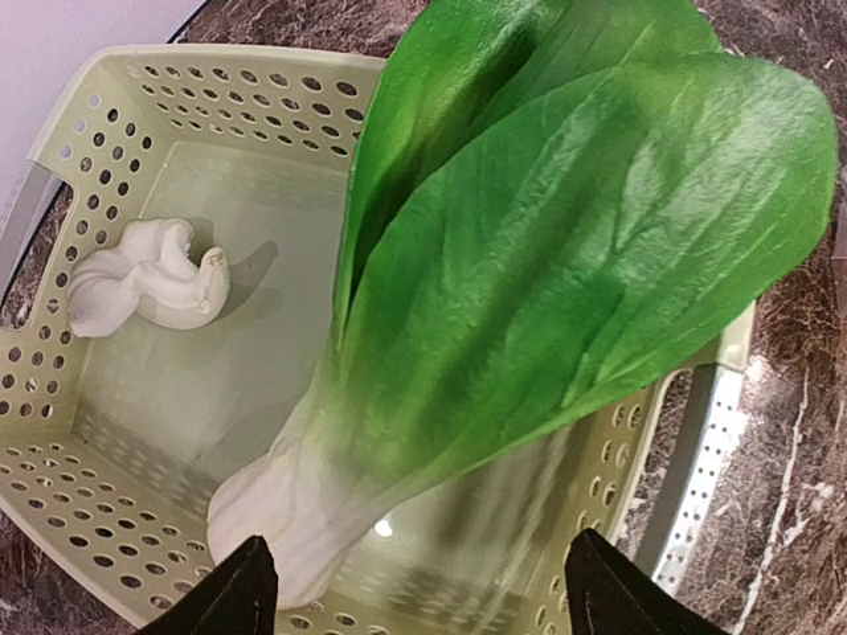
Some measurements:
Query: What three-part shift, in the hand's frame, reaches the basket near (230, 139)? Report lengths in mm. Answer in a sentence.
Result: Travel 99 millimetres left, 87 millimetres up and 171 millimetres forward.
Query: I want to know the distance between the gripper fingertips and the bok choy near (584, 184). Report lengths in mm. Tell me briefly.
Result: Close to 85 millimetres.
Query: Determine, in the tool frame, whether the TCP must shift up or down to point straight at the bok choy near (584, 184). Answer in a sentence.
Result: For pointing at the bok choy near (584, 184), the required vertical shift in the gripper's frame is up.
